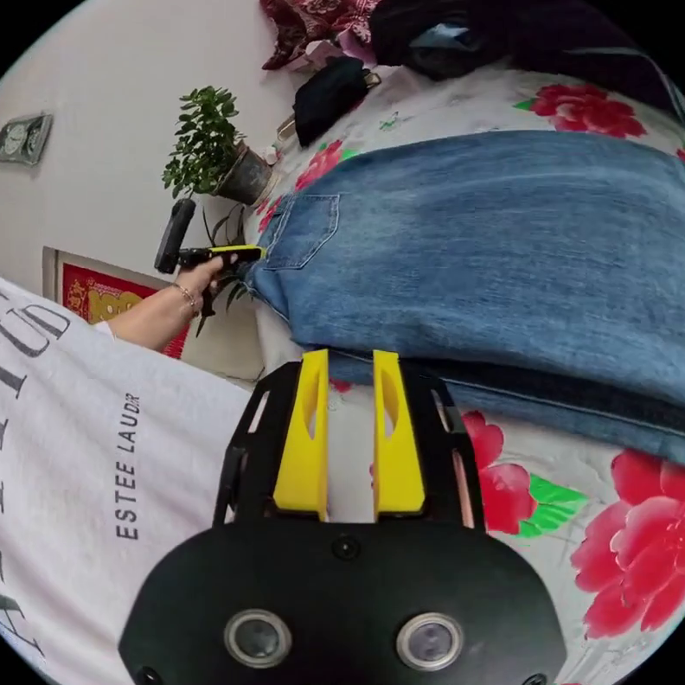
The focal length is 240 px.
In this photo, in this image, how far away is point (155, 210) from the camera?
2.875ft

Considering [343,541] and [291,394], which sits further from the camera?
[291,394]

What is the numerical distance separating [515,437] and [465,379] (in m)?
0.050

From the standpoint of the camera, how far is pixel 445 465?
64 mm

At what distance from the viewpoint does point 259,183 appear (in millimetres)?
669

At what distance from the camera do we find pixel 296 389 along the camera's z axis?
0.311 ft

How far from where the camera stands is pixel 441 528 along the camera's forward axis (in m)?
0.043

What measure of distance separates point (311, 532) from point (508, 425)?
0.139 m

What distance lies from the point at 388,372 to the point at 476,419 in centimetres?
8.8

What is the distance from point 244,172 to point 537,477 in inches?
35.01

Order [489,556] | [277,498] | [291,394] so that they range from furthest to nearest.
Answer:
[291,394] → [277,498] → [489,556]

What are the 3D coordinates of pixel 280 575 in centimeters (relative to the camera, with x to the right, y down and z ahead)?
(-1.3, 4.8, 3.4)

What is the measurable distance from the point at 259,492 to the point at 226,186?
32.21 inches

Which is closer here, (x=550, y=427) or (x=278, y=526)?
(x=278, y=526)

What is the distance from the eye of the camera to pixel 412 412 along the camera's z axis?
0.272 ft

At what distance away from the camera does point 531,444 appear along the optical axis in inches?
4.39

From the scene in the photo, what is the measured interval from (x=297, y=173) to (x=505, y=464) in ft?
2.428

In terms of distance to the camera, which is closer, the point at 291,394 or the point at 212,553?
the point at 212,553

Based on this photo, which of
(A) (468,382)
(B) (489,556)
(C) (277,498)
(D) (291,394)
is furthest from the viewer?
(A) (468,382)

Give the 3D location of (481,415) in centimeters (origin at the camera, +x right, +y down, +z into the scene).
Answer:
(9.2, 4.7, 14.0)

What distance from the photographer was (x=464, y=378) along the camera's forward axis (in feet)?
0.482

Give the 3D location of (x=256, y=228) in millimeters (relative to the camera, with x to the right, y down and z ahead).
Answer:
(-247, -333, 639)

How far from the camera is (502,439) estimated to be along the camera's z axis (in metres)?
0.125
